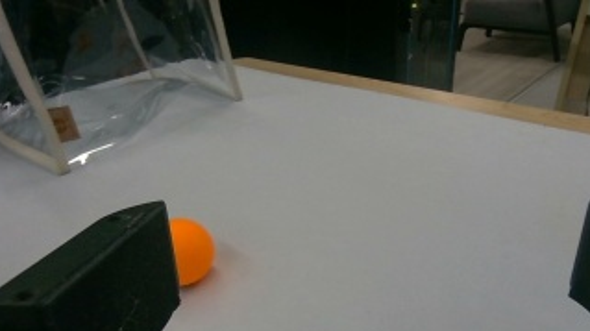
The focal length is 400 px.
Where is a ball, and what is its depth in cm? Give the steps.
Pixel: (191, 250)
Edge pixels: (189, 219), (200, 281)
Apparent span = sqrt((200 - 189)^2 + (281 - 219)^2) = 63 px
Physical span ≈ 3.8 cm
Depth = focal length * physical span / apparent span = 400 * 3.8 / 63 = 24.1 cm
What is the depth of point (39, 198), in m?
0.34
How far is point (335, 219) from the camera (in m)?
0.29
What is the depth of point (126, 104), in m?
0.42
